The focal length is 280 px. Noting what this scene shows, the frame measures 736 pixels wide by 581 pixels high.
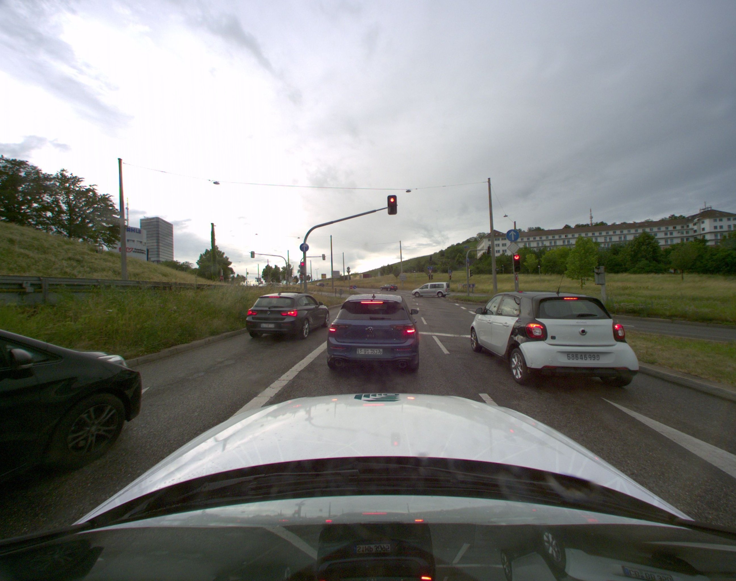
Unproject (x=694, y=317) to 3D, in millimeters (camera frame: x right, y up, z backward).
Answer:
(15871, -1373, -13582)

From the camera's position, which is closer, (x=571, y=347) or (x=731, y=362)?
(x=571, y=347)

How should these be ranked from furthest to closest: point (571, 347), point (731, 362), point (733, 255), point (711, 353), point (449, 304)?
point (733, 255) → point (449, 304) → point (711, 353) → point (731, 362) → point (571, 347)

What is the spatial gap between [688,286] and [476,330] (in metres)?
46.6

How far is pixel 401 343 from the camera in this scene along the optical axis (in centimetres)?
471

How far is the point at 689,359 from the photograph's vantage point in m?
5.36

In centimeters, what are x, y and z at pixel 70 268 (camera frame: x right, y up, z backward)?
(-2439, 161, -2219)

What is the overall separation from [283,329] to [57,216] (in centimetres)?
4485

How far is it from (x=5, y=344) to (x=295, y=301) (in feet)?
20.8

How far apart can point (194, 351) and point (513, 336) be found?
23.5 feet

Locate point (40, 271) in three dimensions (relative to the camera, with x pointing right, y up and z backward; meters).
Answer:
(-23.13, 1.21, -19.14)

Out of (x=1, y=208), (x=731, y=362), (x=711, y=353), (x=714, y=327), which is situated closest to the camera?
(x=731, y=362)

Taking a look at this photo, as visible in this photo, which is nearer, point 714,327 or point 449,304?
point 714,327

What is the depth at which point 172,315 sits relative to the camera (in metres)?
7.47

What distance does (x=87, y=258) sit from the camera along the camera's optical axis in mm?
26488

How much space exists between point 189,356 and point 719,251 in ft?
283

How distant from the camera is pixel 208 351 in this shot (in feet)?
22.4

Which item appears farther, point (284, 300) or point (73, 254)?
point (73, 254)

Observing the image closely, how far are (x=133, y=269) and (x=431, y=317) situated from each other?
33.2 metres

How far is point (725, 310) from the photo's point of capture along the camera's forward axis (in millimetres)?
14101

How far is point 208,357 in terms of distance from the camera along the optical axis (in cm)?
624

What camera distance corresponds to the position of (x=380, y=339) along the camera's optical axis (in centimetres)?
479

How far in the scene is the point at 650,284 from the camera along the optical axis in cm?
3865
